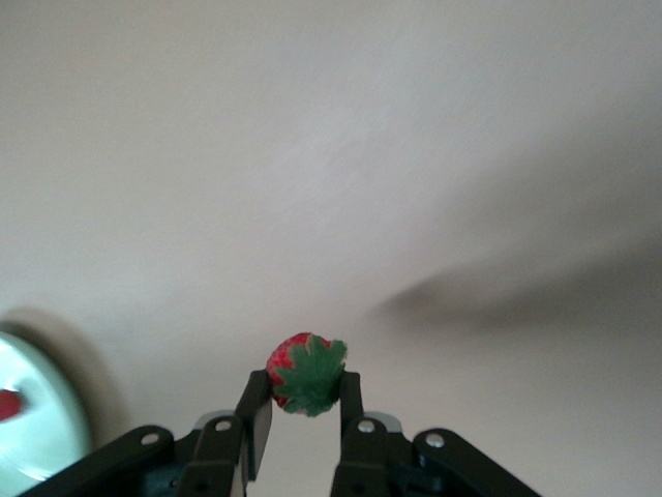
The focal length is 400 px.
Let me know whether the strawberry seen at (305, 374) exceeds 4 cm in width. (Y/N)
N.
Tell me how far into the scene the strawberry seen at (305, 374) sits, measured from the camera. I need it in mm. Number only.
149
